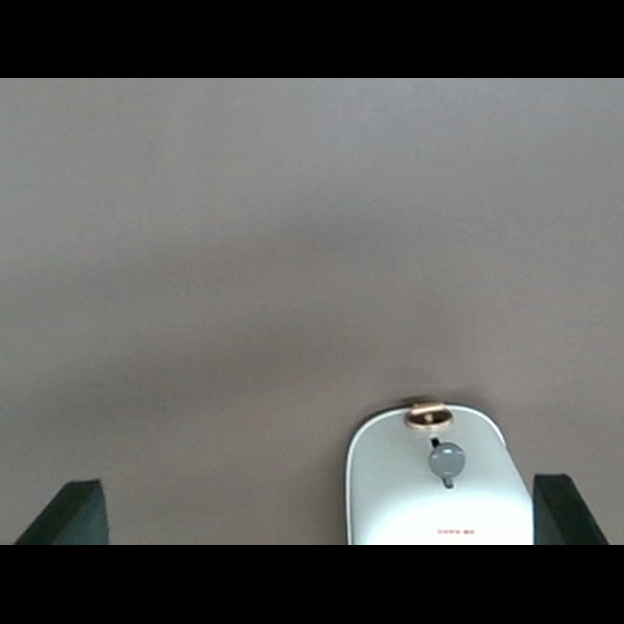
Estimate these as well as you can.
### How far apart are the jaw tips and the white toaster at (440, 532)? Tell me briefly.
Roughly 35.9 cm.

